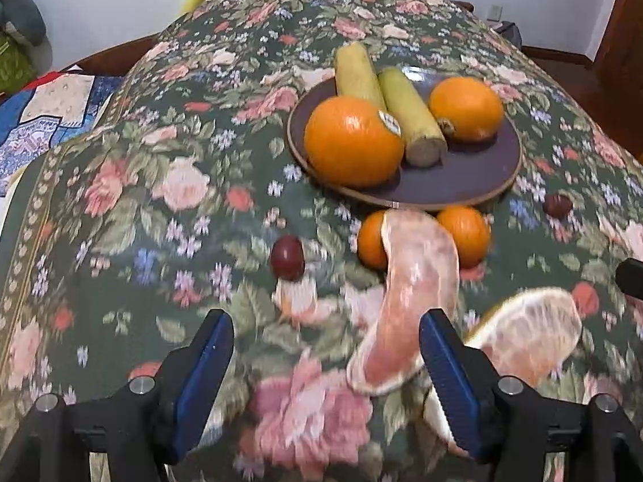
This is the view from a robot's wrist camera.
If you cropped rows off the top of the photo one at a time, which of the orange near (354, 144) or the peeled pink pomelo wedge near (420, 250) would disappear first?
the orange
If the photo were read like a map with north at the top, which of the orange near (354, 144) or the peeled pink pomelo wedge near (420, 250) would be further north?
the orange
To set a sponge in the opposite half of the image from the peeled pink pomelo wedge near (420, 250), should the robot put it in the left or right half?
left
